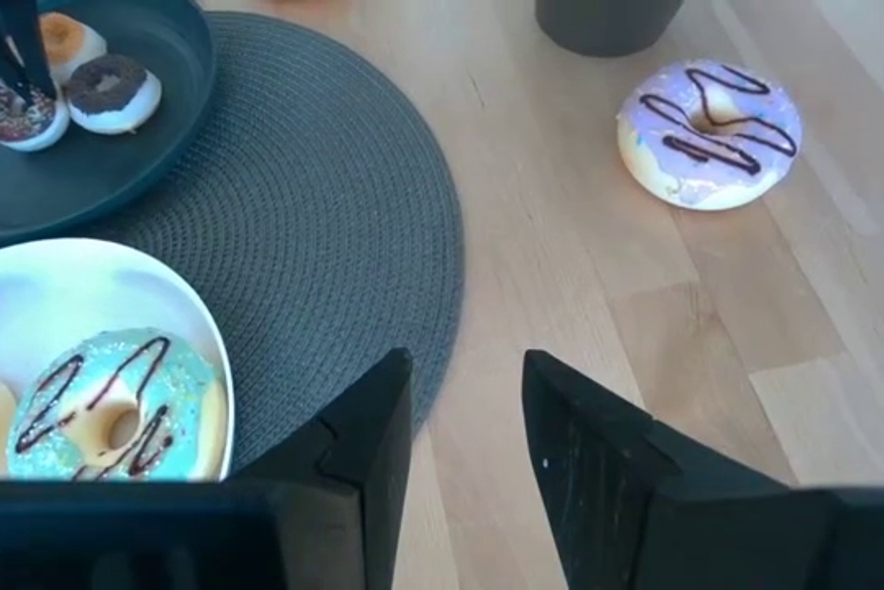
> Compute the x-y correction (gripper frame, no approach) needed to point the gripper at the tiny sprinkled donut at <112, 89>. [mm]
185mm to the left / 60mm up
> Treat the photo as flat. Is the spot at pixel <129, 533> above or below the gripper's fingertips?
below
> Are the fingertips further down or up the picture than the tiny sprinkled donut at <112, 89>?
down
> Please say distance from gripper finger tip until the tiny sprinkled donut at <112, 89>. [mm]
roughly 295mm
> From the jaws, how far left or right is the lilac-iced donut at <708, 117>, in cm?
13.0cm to the right
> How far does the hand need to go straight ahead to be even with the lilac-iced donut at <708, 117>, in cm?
roughly 17.8cm
